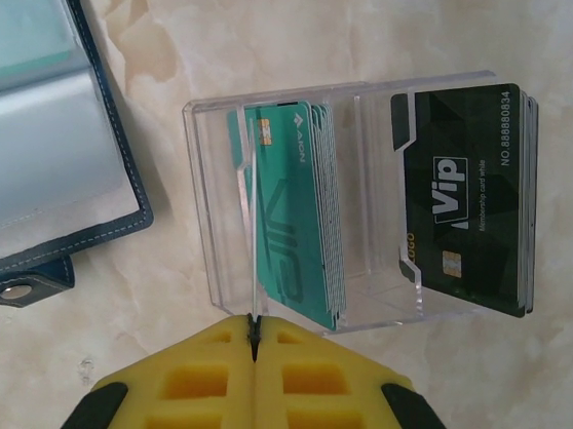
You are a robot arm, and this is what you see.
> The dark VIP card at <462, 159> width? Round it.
2 in.
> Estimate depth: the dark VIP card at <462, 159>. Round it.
6 in.
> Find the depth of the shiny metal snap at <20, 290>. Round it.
6 in.
